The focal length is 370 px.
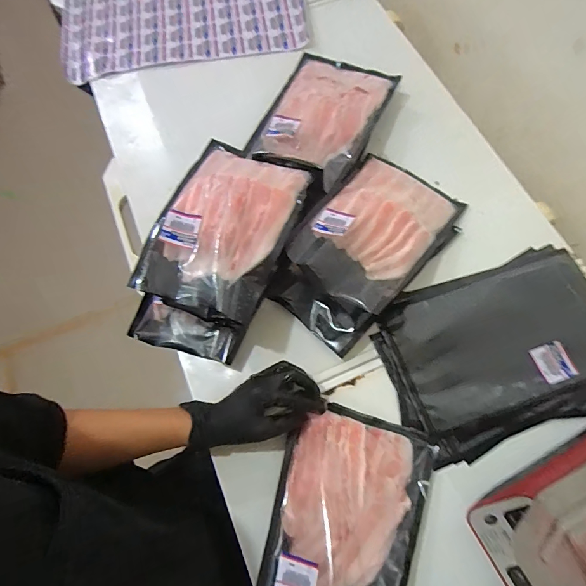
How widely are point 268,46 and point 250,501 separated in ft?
2.798

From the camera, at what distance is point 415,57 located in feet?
2.456

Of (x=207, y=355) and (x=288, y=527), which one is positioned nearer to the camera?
(x=288, y=527)

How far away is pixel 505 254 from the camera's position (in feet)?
1.978

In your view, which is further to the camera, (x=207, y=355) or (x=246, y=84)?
(x=246, y=84)

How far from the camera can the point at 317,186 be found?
57.0 centimetres

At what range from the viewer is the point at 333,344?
553 mm

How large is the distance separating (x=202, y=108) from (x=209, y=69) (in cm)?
10.4

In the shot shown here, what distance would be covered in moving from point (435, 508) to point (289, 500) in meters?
0.197

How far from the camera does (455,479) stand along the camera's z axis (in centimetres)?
49.2

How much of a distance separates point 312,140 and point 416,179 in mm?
192

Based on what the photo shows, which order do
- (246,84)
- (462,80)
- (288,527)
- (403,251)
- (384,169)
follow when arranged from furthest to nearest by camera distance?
(462,80) → (246,84) → (384,169) → (403,251) → (288,527)

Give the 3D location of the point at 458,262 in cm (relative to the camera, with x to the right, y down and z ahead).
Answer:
(27.2, -5.0, 59.8)

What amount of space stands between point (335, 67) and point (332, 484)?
707 millimetres

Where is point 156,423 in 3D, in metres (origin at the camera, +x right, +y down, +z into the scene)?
(-0.173, 0.165, 0.461)

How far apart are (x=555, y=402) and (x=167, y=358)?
1.537 metres

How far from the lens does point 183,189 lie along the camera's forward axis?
0.545m

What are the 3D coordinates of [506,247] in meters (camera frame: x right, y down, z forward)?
(0.356, -0.077, 0.609)

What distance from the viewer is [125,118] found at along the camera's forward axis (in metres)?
0.745

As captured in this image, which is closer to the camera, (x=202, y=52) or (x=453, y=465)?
(x=453, y=465)

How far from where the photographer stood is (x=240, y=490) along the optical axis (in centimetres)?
47.8

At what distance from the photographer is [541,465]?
44.9 cm

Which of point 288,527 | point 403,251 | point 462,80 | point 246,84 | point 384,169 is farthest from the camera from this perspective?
point 462,80
